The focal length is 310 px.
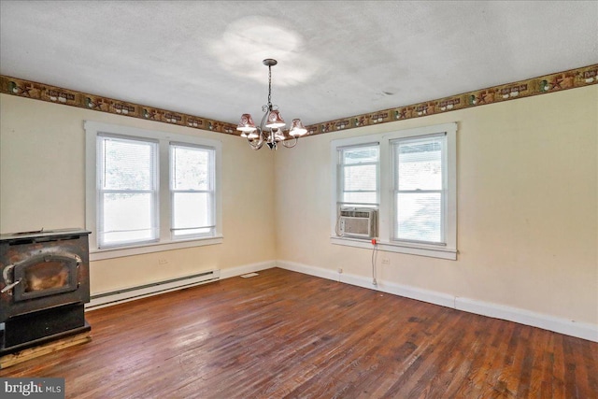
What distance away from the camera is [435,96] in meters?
3.93

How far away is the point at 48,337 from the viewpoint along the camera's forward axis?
2838mm

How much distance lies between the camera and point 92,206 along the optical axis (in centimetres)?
386

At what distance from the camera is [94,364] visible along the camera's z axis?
8.47 feet

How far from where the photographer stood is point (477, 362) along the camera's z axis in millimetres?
2629

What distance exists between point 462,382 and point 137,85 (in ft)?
14.0

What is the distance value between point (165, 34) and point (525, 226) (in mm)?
4061

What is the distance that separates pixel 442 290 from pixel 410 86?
2.65m

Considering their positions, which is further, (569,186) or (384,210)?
(384,210)

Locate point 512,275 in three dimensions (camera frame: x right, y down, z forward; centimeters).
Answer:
(246, 87, 352)

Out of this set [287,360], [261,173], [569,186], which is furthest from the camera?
[261,173]

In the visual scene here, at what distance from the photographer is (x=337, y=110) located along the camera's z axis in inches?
180

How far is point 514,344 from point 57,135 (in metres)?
5.42

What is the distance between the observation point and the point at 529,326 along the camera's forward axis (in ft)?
11.0

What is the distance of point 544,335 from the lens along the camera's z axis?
313 cm

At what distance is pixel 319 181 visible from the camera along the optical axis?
5.44 m

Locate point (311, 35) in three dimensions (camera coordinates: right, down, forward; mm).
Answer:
(99, -1296, 2406)

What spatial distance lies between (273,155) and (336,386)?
454cm

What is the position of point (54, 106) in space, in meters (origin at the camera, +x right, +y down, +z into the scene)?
(-2.87, -1.10, 3.58)

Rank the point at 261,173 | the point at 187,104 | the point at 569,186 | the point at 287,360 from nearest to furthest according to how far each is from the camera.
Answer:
the point at 287,360 → the point at 569,186 → the point at 187,104 → the point at 261,173

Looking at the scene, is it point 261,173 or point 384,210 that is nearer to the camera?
point 384,210

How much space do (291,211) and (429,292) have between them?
9.12 feet

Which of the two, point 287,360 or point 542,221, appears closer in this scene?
point 287,360
